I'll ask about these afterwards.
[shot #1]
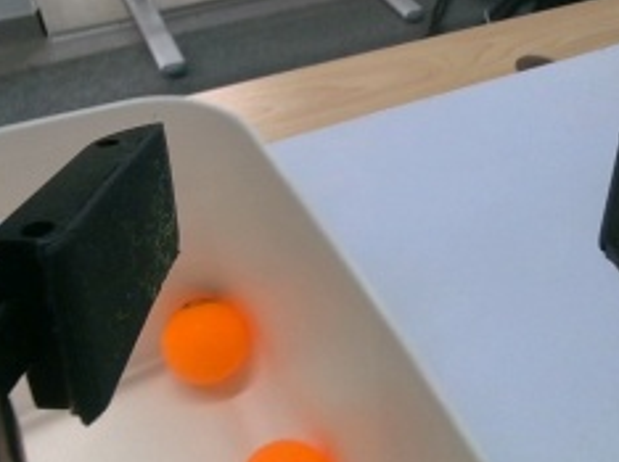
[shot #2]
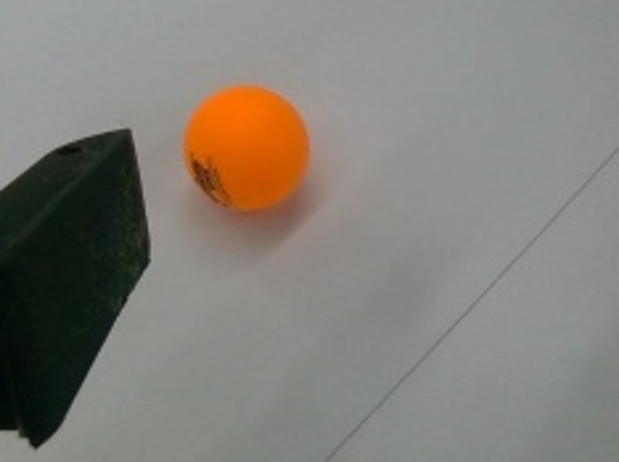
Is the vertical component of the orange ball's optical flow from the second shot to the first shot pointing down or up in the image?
down
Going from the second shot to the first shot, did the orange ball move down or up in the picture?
down
